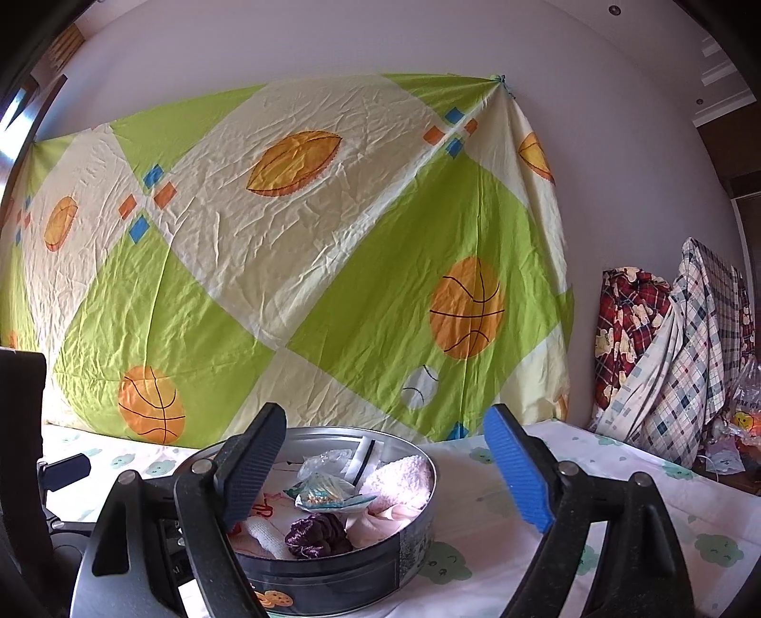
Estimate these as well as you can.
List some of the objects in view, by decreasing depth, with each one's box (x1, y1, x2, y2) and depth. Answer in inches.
1. red floral cloth: [595, 268, 671, 410]; 18.1 in
2. green patterned sheet: [0, 75, 573, 447]; 17.1 in
3. pink fuzzy cloth: [359, 455, 433, 515]; 9.3 in
4. clear plastic bag: [285, 472, 376, 513]; 8.8 in
5. red string: [250, 496, 273, 518]; 8.5 in
6. purple scrunchie: [285, 513, 354, 559]; 6.9 in

